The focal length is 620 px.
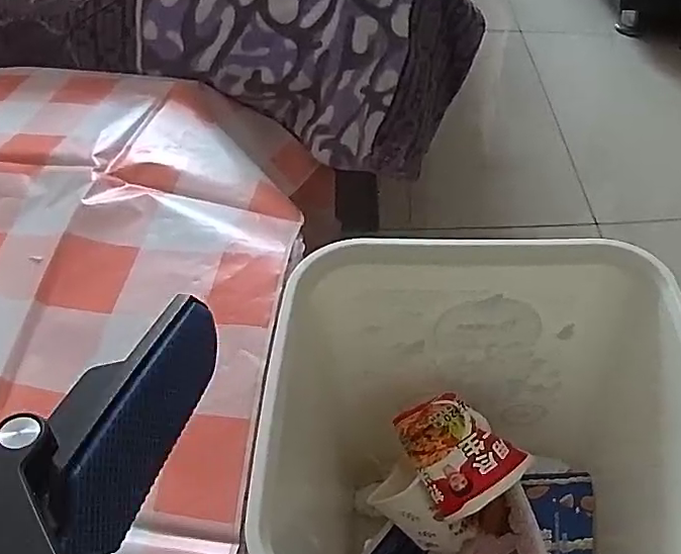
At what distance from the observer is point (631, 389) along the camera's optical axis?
37.2 cm

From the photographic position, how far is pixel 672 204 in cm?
75.6

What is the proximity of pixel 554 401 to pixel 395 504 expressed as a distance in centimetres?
14.3

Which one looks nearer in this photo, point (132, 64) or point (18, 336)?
point (18, 336)

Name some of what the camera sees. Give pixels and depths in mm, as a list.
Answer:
- blue carton (569,522): 434 mm
- red-and-white snack wrapper (468,456): 413 mm
- white plastic bin (633,379): 371 mm

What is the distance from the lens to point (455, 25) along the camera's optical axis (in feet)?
1.922

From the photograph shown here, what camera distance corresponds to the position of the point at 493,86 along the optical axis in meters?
1.003

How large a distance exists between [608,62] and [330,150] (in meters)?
0.751

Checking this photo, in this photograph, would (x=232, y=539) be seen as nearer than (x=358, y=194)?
Yes

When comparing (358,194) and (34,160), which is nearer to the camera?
(34,160)

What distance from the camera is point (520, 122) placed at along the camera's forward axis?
91.8cm

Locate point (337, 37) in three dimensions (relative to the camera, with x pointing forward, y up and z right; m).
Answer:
(0.530, 0.211, -0.006)

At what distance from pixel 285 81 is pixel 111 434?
1.713 ft

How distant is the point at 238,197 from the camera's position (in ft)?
1.459

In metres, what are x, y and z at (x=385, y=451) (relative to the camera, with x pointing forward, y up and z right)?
(0.513, -0.148, 0.032)

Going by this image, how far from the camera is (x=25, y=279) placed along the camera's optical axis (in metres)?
0.366

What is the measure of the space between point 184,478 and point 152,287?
12.6cm

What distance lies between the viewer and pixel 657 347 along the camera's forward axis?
33.3cm
